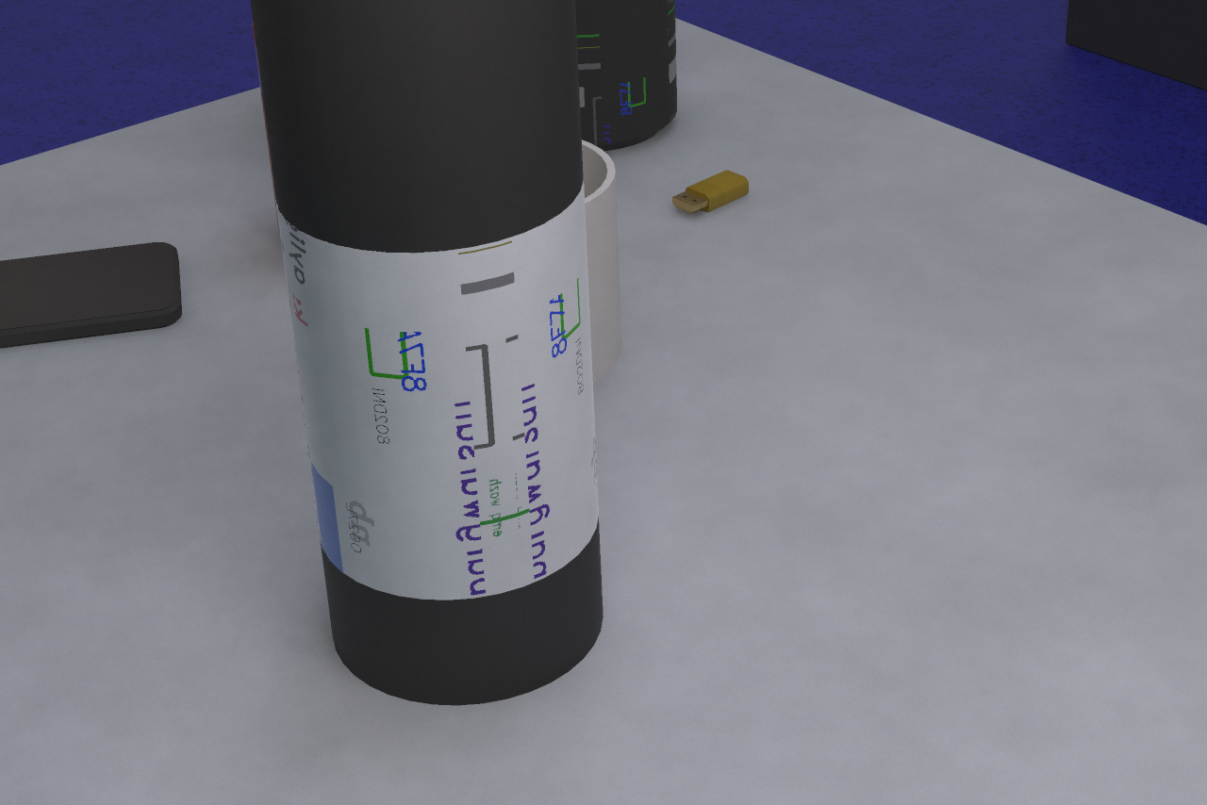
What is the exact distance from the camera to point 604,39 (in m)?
0.95

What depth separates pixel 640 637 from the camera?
65.9 cm

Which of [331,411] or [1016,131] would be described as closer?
[331,411]

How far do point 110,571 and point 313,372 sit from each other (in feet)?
0.50

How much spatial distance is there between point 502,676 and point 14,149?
224.2cm

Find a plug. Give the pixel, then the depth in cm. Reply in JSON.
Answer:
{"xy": [712, 192], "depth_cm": 92.3}

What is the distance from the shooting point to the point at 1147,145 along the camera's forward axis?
8.472 feet

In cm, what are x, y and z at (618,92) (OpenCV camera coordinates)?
(0.7, -14.6, 97.0)

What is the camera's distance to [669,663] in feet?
2.12

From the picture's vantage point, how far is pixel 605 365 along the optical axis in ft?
2.63

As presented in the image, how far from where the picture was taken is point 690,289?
863mm

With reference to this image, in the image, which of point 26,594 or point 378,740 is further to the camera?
point 26,594

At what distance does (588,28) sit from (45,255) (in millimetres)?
265

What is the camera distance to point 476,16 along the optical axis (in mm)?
525

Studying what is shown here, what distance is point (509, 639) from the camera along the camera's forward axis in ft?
2.05

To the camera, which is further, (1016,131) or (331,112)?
(1016,131)

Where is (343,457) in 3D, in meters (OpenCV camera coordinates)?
(-0.075, 0.016, 0.599)
